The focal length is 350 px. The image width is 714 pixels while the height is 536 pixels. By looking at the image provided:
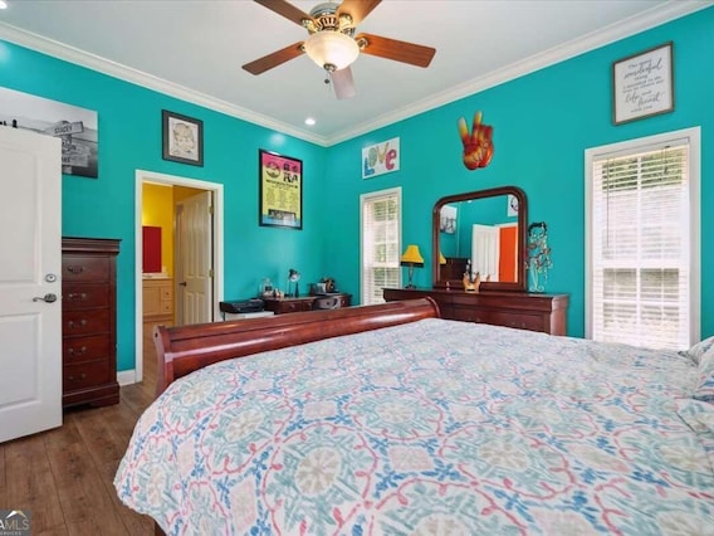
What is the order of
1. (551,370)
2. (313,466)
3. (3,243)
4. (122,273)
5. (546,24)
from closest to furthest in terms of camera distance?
(313,466)
(551,370)
(3,243)
(546,24)
(122,273)

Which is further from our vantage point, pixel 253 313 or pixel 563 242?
pixel 253 313

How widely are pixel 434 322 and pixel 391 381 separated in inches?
45.8

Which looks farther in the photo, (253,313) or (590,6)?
(253,313)

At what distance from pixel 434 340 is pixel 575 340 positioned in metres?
0.74

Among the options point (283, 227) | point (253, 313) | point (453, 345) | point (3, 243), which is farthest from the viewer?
point (283, 227)

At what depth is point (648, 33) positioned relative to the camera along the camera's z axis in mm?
2739

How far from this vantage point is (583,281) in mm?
3030

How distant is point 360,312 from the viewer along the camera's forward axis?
207 cm

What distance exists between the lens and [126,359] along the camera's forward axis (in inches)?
137

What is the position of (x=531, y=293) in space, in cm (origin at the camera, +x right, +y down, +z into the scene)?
(158, 23, 318)

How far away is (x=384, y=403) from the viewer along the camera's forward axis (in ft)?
3.16

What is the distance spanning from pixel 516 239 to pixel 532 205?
348 mm

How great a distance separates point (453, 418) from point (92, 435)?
107 inches

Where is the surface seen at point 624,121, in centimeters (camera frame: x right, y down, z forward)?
(215, -118, 283)

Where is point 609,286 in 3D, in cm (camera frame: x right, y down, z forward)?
(212, 15, 295)

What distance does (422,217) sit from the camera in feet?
13.8

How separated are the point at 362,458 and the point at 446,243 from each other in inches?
136

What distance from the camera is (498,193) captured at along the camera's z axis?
3.54m

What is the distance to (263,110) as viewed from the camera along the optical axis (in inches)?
171

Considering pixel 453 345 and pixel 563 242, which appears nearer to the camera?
pixel 453 345

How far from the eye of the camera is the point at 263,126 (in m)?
4.60

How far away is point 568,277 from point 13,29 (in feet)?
16.7
